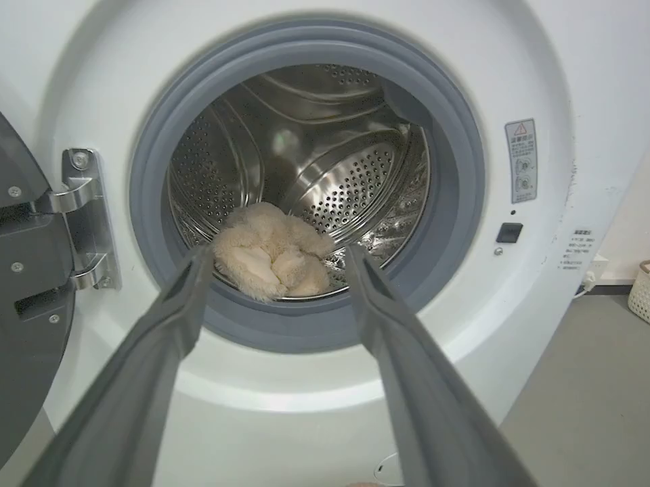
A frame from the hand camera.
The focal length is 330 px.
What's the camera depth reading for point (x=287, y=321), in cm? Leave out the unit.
42.4
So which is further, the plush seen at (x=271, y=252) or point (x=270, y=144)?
point (x=270, y=144)
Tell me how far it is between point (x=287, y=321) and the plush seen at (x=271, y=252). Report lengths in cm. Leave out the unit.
10.2
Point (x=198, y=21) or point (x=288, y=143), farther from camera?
point (x=288, y=143)
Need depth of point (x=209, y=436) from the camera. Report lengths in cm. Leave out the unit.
42.3
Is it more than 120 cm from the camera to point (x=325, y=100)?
No.
